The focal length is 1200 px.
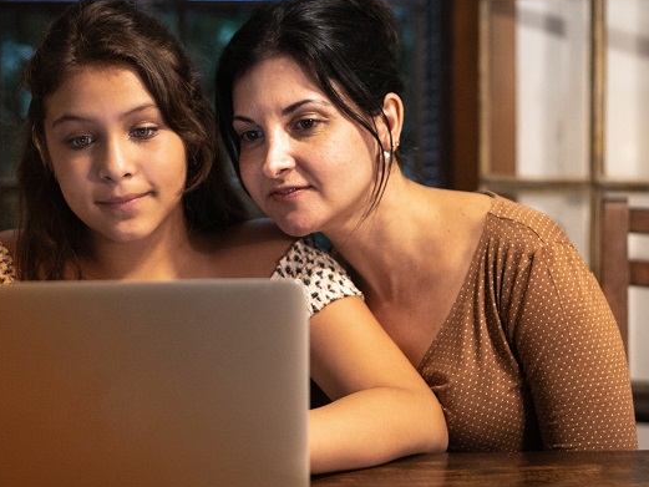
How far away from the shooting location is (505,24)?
277 centimetres

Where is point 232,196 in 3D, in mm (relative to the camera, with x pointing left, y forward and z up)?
(121, 1567, 62)

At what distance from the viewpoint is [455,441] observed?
1574 mm

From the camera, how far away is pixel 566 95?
2742 millimetres

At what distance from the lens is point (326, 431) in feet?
3.69

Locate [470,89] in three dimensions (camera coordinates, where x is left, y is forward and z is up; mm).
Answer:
(-337, 2767, 357)

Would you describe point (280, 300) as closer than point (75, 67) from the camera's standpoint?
Yes

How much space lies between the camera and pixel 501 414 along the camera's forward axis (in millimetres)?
1563

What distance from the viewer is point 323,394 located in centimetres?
156

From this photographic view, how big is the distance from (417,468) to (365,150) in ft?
1.53

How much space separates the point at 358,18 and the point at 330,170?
0.72 feet

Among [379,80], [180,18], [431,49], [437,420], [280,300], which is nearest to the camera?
[280,300]

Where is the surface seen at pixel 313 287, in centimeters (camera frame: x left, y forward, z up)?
(1, 145, -5)

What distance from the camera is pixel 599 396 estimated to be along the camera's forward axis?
153 centimetres

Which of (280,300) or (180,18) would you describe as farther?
(180,18)

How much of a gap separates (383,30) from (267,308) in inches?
29.7

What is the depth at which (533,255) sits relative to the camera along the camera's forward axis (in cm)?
156

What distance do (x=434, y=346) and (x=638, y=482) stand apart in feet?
1.72

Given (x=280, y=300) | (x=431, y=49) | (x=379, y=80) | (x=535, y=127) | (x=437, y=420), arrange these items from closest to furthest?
(x=280, y=300), (x=437, y=420), (x=379, y=80), (x=535, y=127), (x=431, y=49)

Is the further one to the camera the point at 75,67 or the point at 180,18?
the point at 180,18

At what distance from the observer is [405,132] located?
1757 millimetres

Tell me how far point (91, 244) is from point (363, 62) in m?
0.42

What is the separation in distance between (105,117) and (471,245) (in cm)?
51
